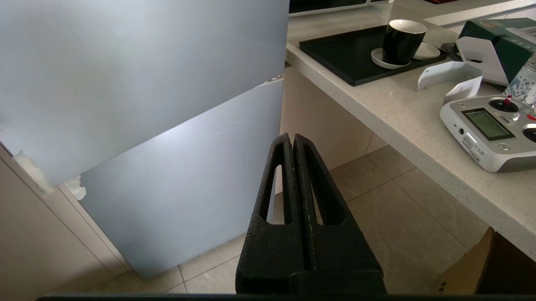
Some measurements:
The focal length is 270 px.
On screen, relative to the black tray seen at (341, 50), is the cardboard box seen at (494, 270) up or down?

down

If the black cup seen at (404, 34) marks the destination, how far should the cardboard box seen at (494, 270) travel left/right, up/down and forward/back as the camera sees it? Measure in centimeters. A rough figure will do.

left 37 cm, then up 65 cm, then back 19 cm

Is the black cup too wide to go between the gripper's fingers at their full opening of 3.6 cm?

yes

Horizontally in the photo, is the path from the cardboard box seen at (494, 270) to the black tray seen at (341, 50) to the right or to the left?

left

